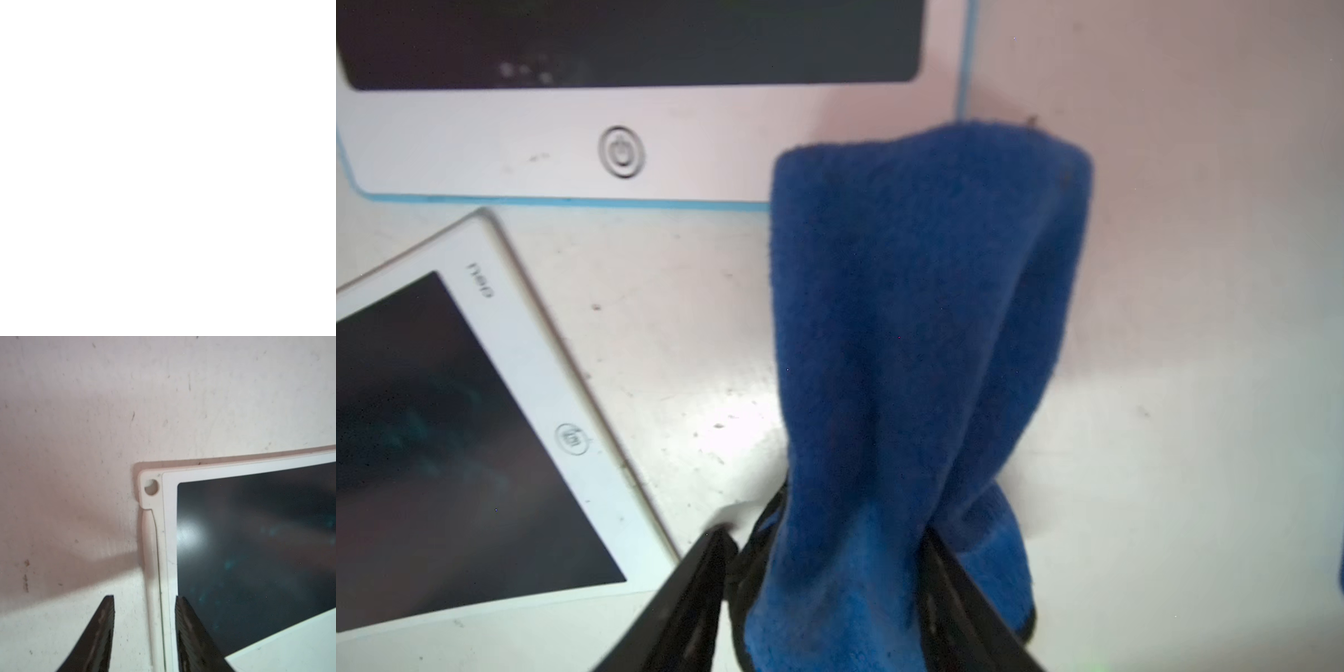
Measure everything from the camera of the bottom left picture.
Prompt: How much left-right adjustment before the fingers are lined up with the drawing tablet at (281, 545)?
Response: right by 104 millimeters

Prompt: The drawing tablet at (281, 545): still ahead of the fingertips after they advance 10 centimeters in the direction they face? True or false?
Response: false

